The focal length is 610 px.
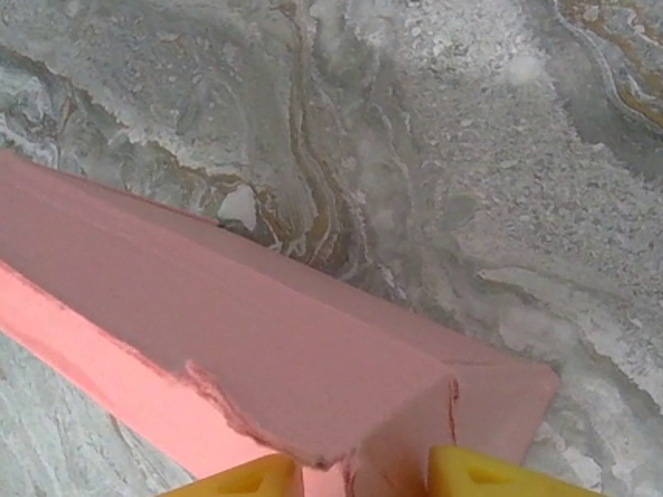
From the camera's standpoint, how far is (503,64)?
0.711 feet

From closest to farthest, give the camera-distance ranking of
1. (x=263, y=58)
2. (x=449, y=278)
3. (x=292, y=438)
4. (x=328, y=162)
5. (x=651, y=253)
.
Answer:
(x=292, y=438) → (x=651, y=253) → (x=449, y=278) → (x=328, y=162) → (x=263, y=58)

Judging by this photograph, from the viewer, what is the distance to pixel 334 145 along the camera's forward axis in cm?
24.6

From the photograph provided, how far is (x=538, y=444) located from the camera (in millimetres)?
188

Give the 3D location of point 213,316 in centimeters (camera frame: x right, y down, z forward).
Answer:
(-2.0, 1.2, 10.5)

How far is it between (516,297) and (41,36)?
0.312 m

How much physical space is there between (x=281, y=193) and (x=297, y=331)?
15.6 cm

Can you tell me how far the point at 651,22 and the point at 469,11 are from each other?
0.064 meters

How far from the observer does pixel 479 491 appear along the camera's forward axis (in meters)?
0.074

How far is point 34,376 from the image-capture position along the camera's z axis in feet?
1.007

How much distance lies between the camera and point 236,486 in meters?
0.080

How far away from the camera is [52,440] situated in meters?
0.293

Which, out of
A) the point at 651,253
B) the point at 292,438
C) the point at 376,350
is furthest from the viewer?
the point at 651,253

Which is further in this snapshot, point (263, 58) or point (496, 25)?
point (263, 58)

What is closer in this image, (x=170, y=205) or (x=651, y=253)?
(x=651, y=253)

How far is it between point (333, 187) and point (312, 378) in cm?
15.7

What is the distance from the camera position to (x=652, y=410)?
174mm

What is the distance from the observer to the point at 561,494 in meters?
0.072

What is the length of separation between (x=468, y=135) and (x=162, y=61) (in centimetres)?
16.7

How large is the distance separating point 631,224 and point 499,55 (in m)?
0.078

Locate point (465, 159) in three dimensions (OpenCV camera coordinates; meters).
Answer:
(0.048, -0.032, 0.218)

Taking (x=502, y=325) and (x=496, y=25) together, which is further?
(x=496, y=25)

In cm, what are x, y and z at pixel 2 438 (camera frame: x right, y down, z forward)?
(-16.5, 9.6, 31.0)
